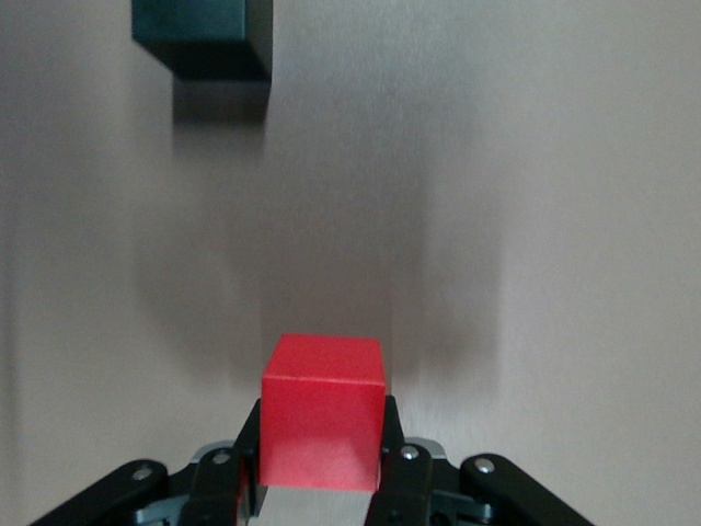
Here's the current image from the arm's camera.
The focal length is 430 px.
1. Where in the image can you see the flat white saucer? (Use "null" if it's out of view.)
null
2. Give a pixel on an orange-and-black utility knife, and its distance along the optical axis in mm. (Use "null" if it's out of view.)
null
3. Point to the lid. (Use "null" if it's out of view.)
null
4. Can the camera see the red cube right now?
yes
